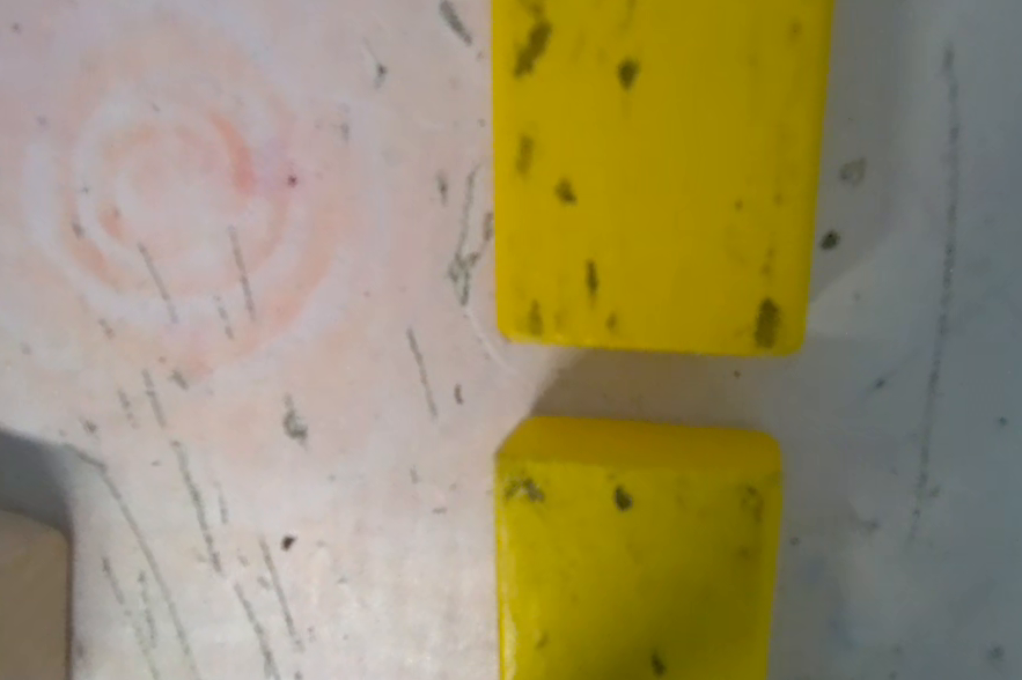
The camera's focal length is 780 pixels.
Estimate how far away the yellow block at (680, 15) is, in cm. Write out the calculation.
Real size ≈ 2.8 cm
Opposite edges: (493, 15), (830, 15)
Apparent size = 830 − 493 = 337 px
Depth = focal length × real size ÷ apparent size = 780 × 2.8 ÷ 337 = 6.5 cm
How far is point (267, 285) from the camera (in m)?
0.093
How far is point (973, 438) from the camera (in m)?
0.087
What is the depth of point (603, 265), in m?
0.072
